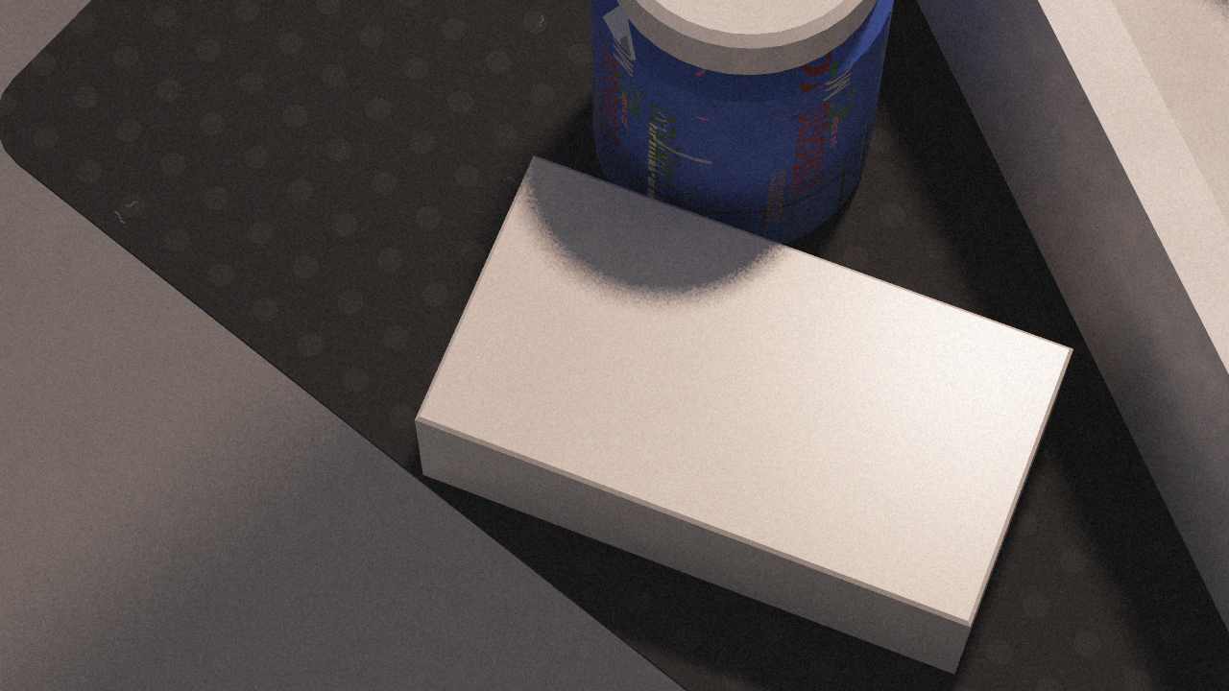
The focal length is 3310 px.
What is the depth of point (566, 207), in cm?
68.5
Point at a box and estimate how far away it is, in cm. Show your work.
Pixel: (741, 412)
Endpoints: (465, 308), (1014, 511)
Span in pixels = sqrt((1014 - 465)^2 + (511 - 308)^2) = 585 px
Actual span: about 11.8 cm
Depth = focal length * actual span / span in pixels = 3310 * 11.8 / 585 = 66.8 cm
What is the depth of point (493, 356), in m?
0.672
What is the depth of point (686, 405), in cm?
66.8
